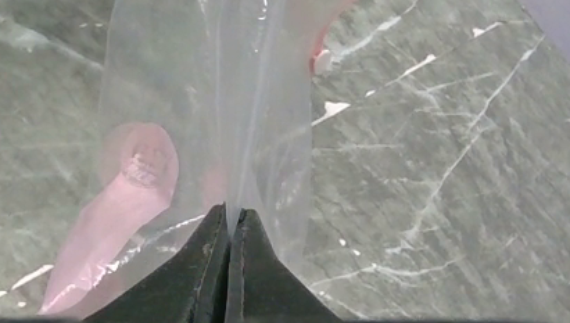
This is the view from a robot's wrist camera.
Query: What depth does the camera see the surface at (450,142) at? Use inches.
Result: Somewhere near 17.3 inches.
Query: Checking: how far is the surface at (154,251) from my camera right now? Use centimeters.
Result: Around 19.9 centimeters.
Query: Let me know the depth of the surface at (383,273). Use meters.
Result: Around 0.359 meters.
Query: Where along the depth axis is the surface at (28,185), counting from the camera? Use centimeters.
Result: Roughly 27.6 centimeters from the viewpoint.
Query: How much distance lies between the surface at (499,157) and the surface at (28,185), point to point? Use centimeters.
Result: About 33.7 centimeters apart.
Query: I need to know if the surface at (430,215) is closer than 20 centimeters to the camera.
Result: No.
